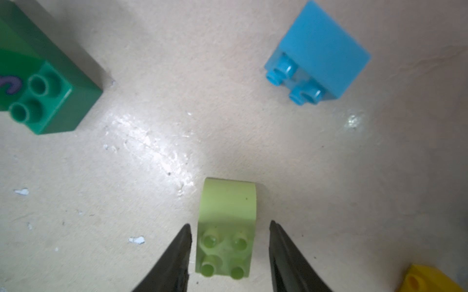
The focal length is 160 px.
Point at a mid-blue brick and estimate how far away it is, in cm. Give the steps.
Location: (317, 60)
Opposite edges: (284, 36), (347, 87)
Span in the image = sqrt((347 - 284)^2 + (87 - 36)^2) = 81 px
True span: about 3.1 cm
Depth = focal length * true span / span in the image = 160 * 3.1 / 81 = 6.1 cm
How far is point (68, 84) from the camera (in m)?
0.078
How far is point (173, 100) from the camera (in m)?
0.097
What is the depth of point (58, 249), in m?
0.115
